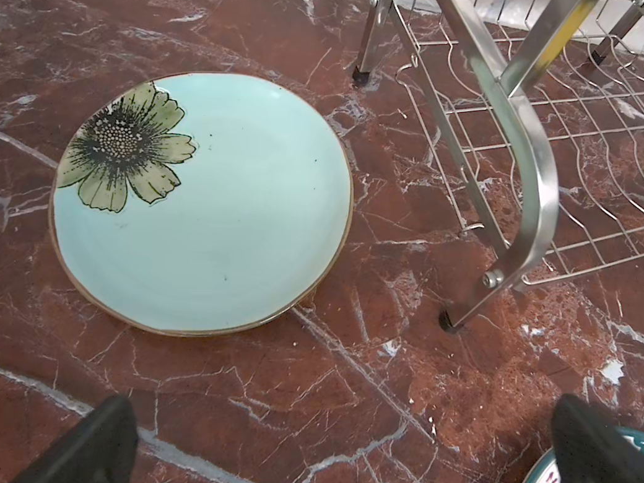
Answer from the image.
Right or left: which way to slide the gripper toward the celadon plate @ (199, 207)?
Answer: left
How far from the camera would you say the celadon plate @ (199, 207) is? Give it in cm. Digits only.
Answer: 29.9
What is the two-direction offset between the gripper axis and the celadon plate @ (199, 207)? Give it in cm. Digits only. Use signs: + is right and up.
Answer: (-10.4, -6.1)
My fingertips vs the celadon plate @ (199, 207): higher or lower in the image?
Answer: lower
